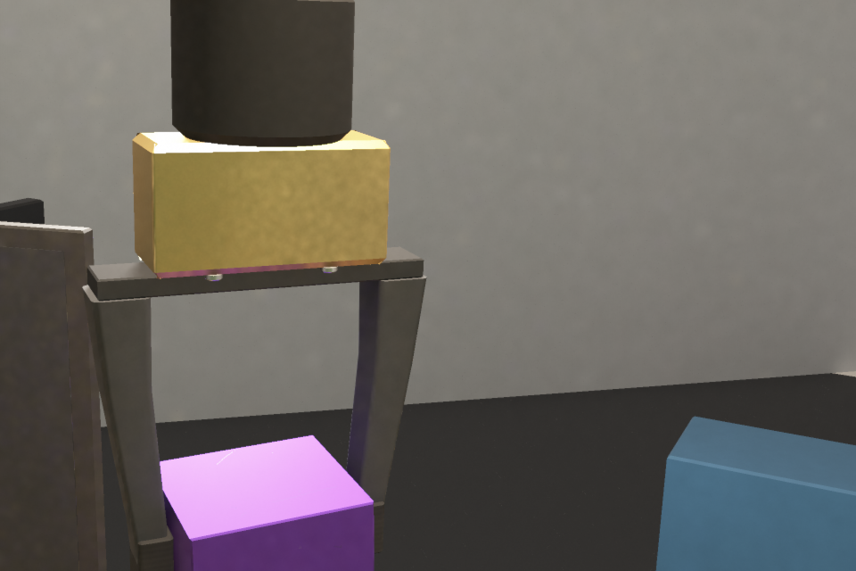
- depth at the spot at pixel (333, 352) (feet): 13
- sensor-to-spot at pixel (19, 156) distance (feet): 12
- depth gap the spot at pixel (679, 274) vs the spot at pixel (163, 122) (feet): 2
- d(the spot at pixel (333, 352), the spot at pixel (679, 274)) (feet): 5
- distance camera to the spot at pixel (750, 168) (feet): 14
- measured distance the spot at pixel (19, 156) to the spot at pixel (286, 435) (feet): 4
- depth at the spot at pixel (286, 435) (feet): 12
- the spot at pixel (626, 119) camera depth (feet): 13
